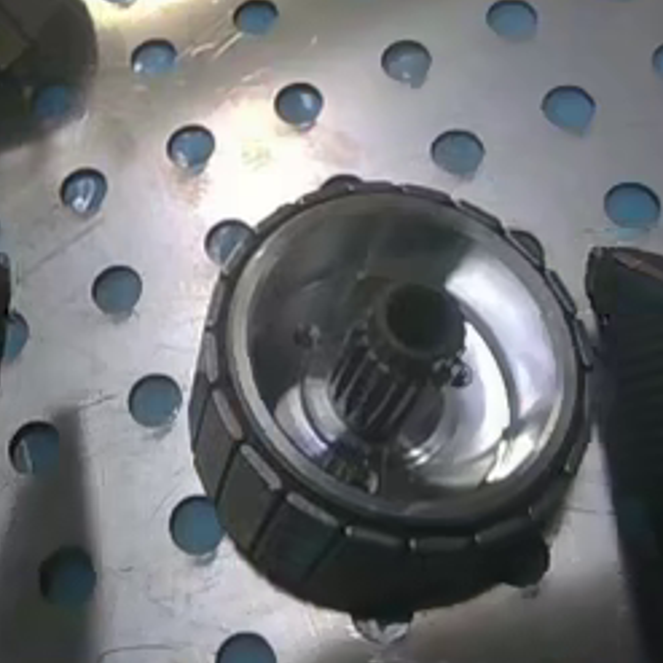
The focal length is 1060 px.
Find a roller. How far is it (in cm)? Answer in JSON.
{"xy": [395, 379], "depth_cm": 9.3}
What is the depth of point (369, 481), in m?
0.10
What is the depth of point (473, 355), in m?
0.10
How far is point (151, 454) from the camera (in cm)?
11.9
